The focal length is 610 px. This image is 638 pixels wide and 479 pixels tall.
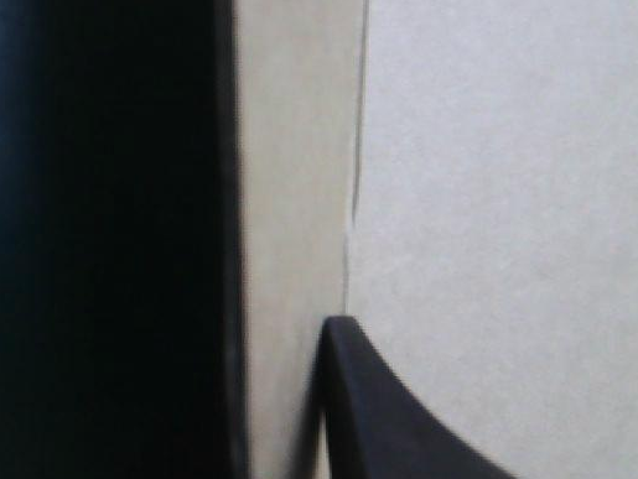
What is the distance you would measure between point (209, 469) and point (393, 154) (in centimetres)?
9.4

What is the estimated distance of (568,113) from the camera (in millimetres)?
178

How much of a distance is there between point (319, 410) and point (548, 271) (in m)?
0.102

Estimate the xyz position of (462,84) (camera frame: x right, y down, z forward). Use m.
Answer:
(0.036, -0.039, 0.154)

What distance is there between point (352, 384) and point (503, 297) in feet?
0.333

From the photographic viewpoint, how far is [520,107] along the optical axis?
167 millimetres

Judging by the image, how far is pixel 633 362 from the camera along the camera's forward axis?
0.226 meters

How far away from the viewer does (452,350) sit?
174mm

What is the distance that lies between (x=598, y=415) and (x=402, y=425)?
0.168m

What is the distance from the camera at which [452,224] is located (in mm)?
163

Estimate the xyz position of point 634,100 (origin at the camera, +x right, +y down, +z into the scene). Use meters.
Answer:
(0.097, -0.043, 0.193)

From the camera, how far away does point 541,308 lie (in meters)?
0.192

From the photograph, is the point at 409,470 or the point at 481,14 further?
the point at 481,14

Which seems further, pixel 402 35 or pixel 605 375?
pixel 605 375

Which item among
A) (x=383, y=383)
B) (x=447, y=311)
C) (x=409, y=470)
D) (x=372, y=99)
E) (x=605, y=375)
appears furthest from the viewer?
(x=605, y=375)

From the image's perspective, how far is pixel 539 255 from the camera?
0.185 m

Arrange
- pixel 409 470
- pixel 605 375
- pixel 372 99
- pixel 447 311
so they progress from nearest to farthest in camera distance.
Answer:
pixel 409 470 → pixel 372 99 → pixel 447 311 → pixel 605 375

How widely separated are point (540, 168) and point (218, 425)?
12.9cm

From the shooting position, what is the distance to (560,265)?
0.629ft

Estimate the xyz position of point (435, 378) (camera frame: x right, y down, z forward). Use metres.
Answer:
(0.032, 0.038, 0.173)

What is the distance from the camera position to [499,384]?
0.620 ft

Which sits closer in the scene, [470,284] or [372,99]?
[372,99]
